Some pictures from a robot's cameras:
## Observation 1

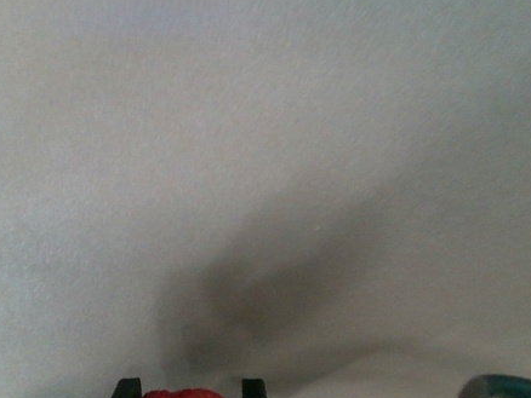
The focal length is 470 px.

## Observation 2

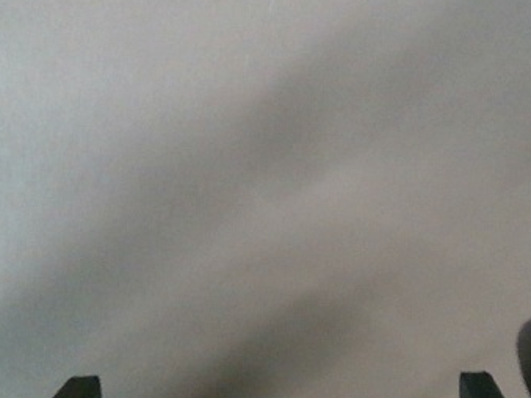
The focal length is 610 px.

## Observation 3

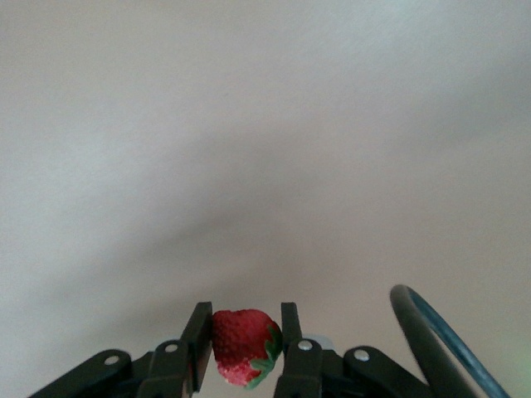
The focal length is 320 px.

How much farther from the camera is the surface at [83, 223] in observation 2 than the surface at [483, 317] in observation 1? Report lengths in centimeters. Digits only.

9.8

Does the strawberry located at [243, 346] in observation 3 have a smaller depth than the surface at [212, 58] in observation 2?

yes

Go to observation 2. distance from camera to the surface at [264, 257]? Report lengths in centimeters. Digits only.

27.2

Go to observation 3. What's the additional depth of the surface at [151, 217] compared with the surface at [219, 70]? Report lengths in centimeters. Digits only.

7.2

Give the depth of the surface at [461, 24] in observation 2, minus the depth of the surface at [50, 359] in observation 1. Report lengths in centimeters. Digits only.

6.6

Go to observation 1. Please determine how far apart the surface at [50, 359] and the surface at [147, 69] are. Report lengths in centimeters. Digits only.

11.5

